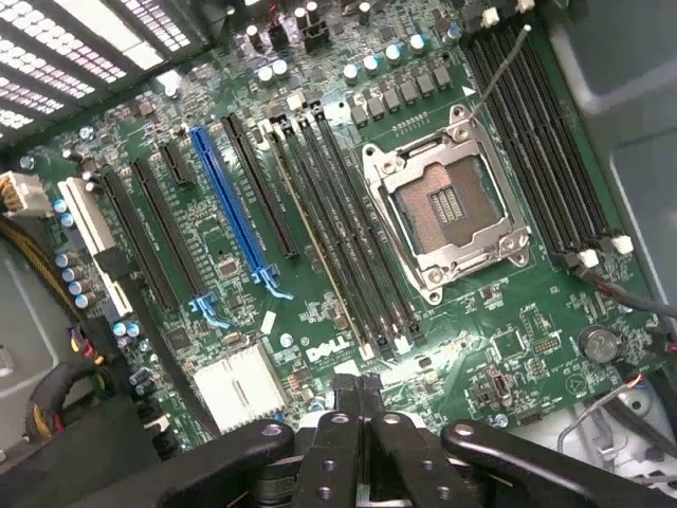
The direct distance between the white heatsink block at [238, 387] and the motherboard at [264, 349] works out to 2.7 cm.
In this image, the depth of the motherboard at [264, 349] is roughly 25.7 cm.
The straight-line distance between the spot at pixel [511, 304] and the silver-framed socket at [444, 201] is 7.4 cm.
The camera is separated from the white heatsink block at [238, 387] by 24.9 cm.
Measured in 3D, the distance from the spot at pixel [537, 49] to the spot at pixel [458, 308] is 15.7 cm.
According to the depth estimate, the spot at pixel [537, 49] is 23.7 cm from the camera.
